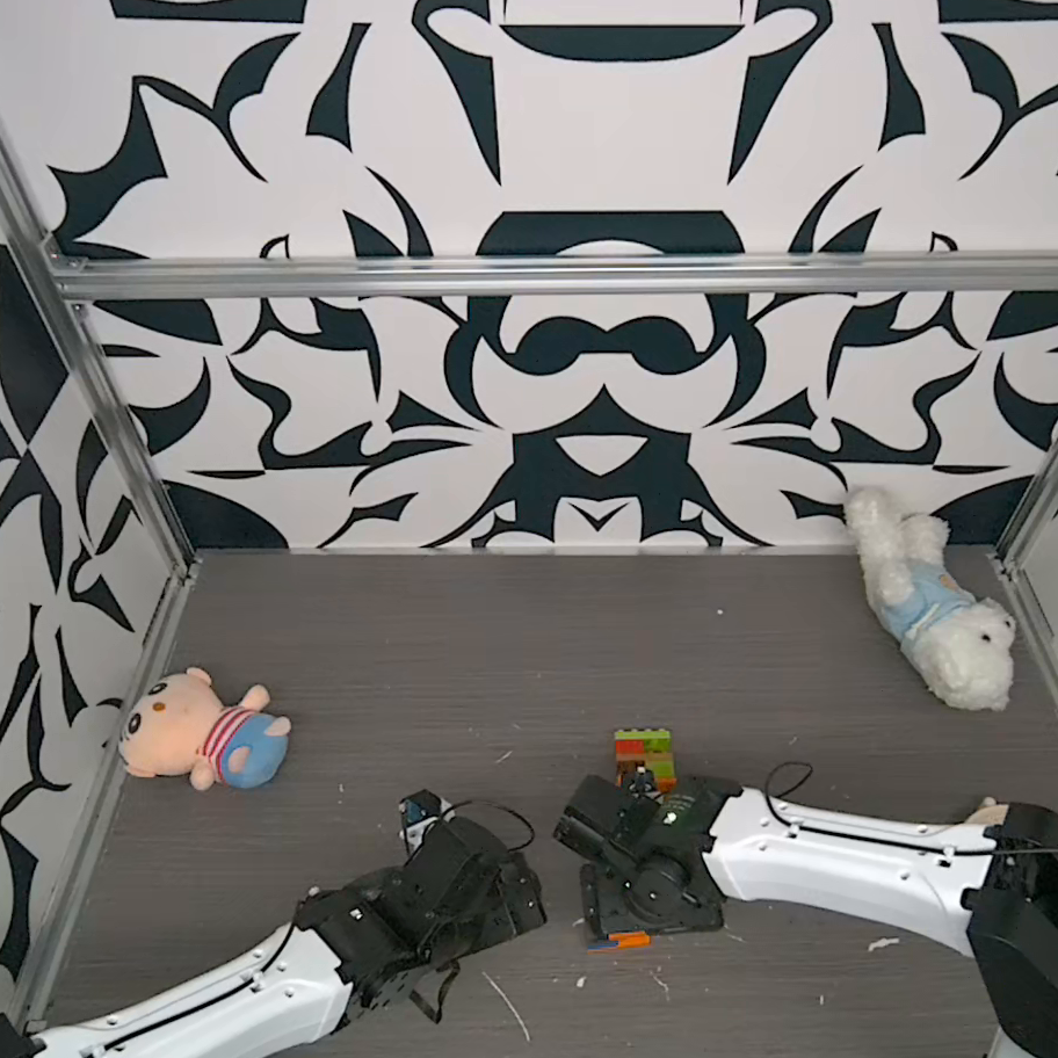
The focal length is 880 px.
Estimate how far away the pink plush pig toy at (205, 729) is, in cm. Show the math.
True span ≈ 18.5 cm
Opposite edges: (120, 711), (290, 747)
Span in the image = √((290 − 120)² + (747 − 711)²) = 174 px
Depth = focal length × true span ÷ span in the image = 880 × 18.5 ÷ 174 = 93.6 cm
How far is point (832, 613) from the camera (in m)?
1.17
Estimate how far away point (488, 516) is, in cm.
122.6
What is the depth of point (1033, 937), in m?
0.46
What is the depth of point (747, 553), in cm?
125.6
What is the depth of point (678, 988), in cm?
86.0
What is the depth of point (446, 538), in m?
1.25
